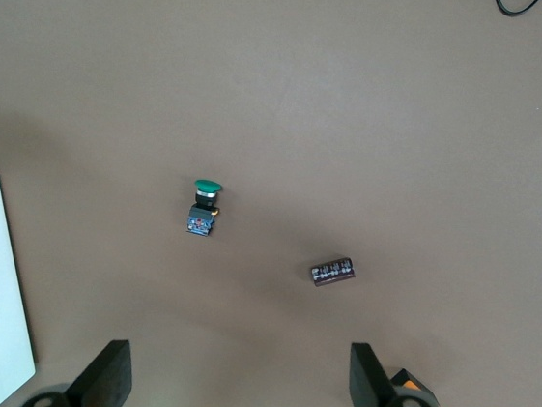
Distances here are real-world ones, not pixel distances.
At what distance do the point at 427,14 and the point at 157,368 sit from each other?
0.68 meters

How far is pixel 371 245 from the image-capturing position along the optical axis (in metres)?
0.56

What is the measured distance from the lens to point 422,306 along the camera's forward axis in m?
0.57

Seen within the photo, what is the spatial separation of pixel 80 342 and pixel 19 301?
0.397 feet

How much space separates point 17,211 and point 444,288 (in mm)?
687

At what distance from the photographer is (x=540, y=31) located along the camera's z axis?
50.2 cm

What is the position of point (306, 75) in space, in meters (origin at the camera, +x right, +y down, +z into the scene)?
(0.050, -0.180, 0.534)

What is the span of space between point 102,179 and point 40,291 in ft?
0.75

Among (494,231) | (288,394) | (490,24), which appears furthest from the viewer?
(288,394)

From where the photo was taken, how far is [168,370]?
623mm

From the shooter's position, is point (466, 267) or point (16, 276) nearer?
point (466, 267)

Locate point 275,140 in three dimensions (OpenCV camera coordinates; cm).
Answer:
(0.7, -9.1, 55.1)

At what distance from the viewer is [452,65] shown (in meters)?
0.52

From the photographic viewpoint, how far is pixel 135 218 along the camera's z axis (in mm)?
586

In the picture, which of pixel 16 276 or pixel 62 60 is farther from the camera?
pixel 16 276

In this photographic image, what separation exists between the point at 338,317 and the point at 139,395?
0.37m

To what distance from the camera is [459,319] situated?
1.872ft

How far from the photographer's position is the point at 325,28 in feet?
1.71

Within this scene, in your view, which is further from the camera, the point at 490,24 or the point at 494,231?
the point at 494,231

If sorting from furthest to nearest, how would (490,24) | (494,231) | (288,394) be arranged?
(288,394)
(494,231)
(490,24)

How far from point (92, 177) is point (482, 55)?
1.945 feet

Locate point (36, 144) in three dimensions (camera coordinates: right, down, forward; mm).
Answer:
(-366, -92, 580)

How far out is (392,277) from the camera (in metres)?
0.57
